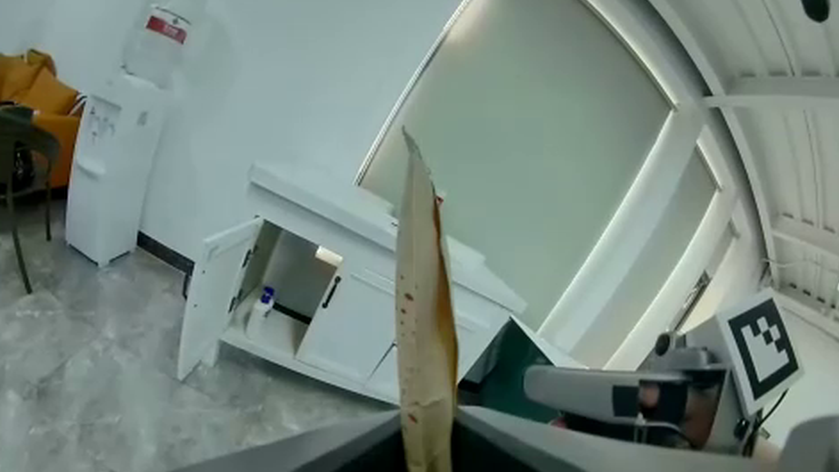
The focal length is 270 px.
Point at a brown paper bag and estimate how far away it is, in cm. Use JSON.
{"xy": [426, 339], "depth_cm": 9.7}
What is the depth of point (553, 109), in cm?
137.7
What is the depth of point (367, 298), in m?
0.885
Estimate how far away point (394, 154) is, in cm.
130.9
